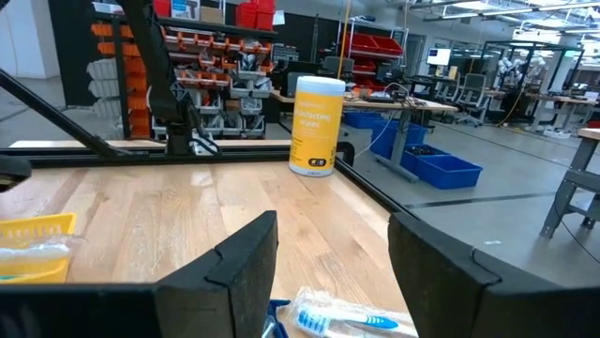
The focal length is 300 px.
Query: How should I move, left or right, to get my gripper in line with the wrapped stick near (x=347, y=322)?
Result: right
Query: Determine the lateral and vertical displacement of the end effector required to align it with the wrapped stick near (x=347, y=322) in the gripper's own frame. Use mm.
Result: right by 37, down by 205
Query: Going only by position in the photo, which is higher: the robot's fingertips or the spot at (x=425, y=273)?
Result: the robot's fingertips
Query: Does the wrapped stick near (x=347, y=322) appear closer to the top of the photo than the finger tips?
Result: no
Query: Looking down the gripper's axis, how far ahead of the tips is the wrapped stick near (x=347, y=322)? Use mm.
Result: 144
